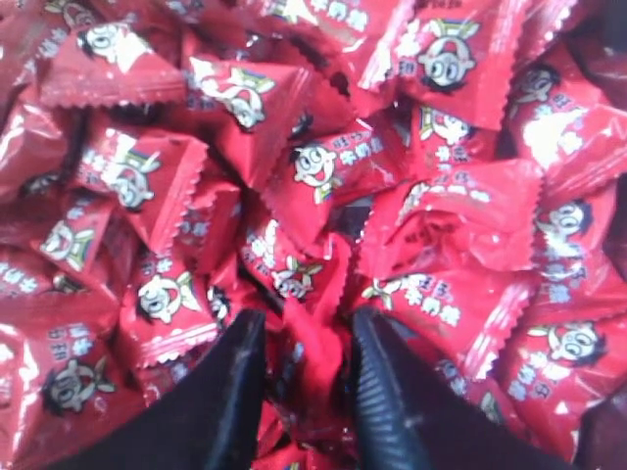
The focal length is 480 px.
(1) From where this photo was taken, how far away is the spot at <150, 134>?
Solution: 11.6 cm
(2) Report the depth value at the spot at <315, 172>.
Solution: 12.5 cm
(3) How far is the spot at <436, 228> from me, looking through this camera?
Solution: 11.2 cm
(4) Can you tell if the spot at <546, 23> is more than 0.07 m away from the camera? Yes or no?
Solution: Yes
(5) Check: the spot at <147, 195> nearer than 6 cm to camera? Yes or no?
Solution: No
